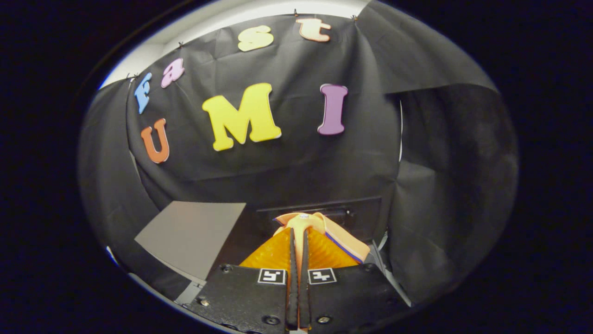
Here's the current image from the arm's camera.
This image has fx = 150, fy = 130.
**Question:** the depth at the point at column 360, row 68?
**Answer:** 21.7 inches

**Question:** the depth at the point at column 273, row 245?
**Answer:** 4.0 inches

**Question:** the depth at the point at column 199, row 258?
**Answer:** 8.2 inches

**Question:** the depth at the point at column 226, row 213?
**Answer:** 15.5 inches

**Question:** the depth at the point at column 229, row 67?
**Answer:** 20.0 inches

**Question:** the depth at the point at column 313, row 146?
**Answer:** 29.3 inches

